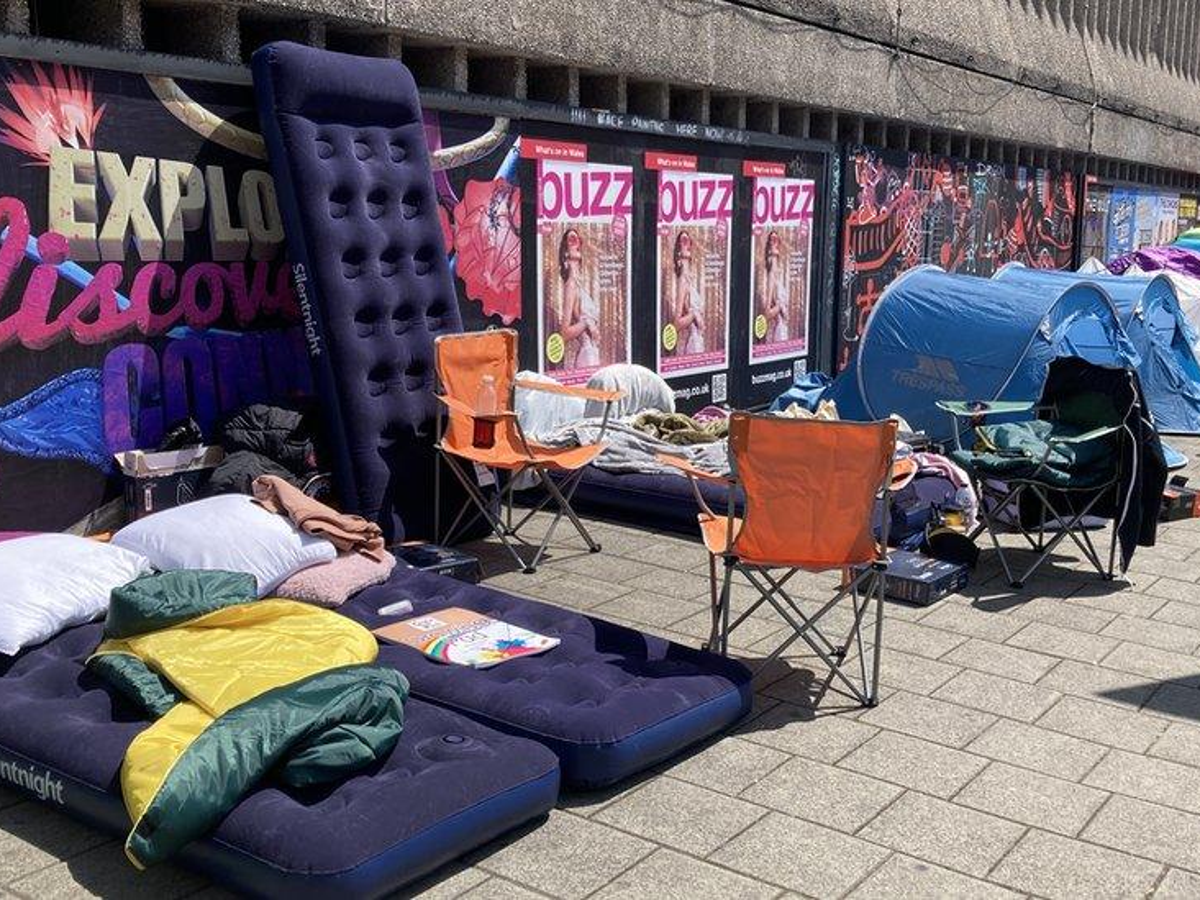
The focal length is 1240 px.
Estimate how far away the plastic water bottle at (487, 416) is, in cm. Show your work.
Edges: (490, 374), (483, 449)
Physical span ≈ 39.5 cm
Apparent span = √((490 − 483)² + (449 − 374)²) = 75 px
Depth = focal length × physical span ÷ apparent span = 1240 × 39.5 ÷ 75 = 653.1 cm
